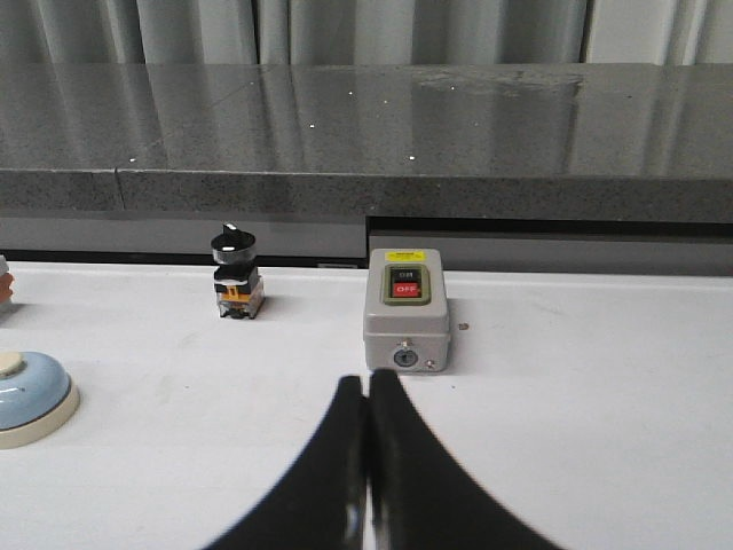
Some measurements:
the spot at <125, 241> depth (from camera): 0.55 m
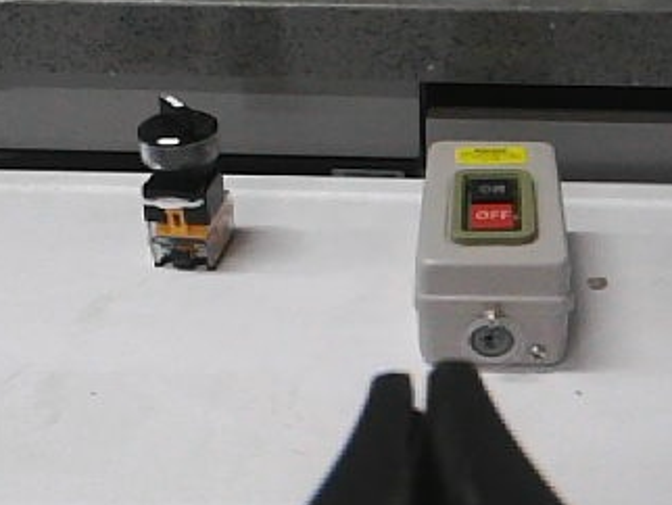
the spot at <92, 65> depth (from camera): 0.52 m
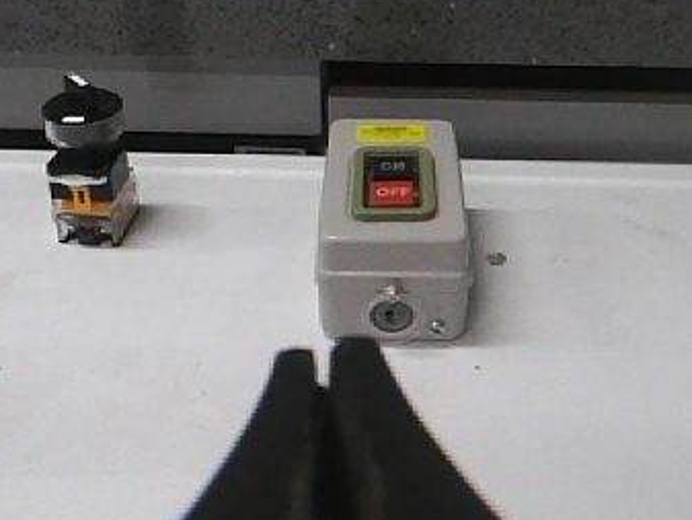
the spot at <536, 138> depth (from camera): 0.53 m
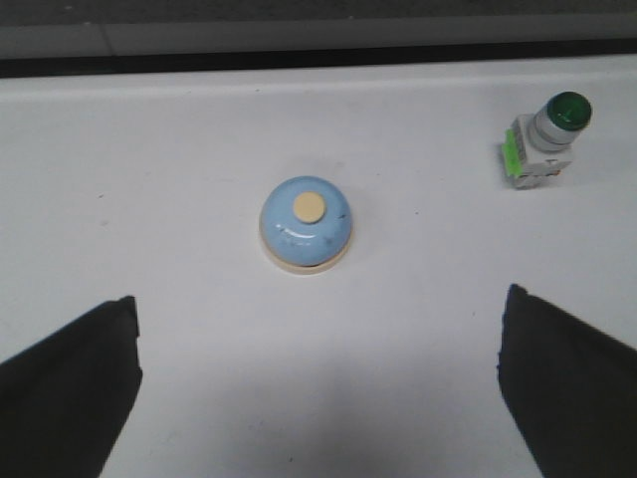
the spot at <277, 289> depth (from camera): 0.32 m
